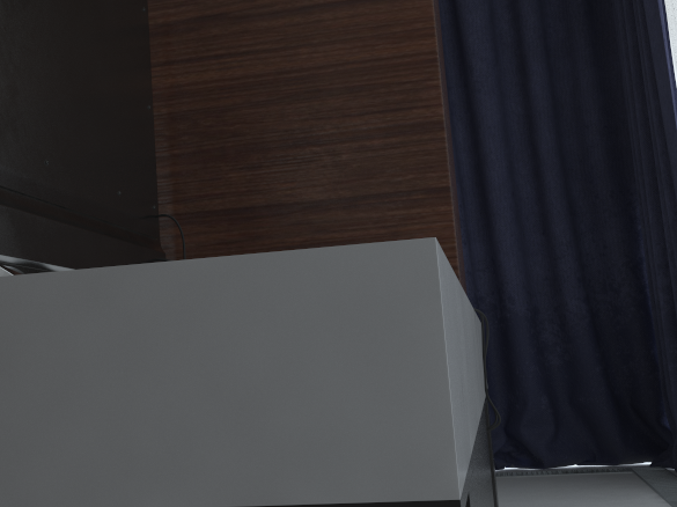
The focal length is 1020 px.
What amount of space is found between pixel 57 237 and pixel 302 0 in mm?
975

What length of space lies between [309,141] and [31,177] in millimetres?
854

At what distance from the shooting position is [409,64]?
223cm

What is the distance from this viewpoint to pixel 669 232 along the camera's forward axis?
3.28m

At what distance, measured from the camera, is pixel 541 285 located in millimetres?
3843

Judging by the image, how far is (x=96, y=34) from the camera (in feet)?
6.00

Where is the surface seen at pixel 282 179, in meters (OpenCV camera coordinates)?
(-0.12, -0.16, 2.25)

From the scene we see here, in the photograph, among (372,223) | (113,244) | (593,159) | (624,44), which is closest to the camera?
(113,244)

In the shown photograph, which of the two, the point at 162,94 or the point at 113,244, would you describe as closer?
the point at 113,244

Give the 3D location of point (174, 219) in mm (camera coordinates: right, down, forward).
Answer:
(-336, -70, 2070)

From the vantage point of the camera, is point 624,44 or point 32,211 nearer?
point 32,211

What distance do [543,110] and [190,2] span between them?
184 centimetres

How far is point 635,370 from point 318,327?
3156 millimetres

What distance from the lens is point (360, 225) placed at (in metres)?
2.21

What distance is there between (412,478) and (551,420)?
3080mm

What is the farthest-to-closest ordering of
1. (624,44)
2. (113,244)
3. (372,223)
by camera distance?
(624,44), (372,223), (113,244)

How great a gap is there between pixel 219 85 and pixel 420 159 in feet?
1.59

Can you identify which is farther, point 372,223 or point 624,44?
point 624,44

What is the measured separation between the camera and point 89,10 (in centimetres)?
180

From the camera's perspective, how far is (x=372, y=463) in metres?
0.75

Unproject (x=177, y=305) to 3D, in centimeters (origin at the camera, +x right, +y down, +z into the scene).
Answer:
(-12, 4, 78)

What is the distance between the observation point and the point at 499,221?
3786 millimetres

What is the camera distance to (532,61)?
12.6 ft
